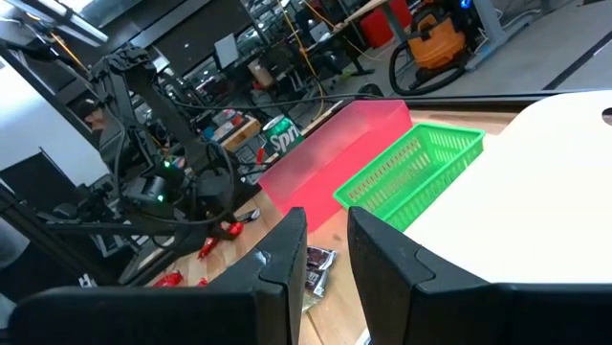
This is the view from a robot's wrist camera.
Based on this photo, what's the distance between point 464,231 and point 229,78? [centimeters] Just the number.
430.4
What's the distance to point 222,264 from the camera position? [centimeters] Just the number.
56.1
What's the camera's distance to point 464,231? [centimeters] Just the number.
23.0
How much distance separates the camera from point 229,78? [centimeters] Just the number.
418.2
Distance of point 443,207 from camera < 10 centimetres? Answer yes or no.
No.
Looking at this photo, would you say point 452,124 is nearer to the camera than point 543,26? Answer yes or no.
Yes.
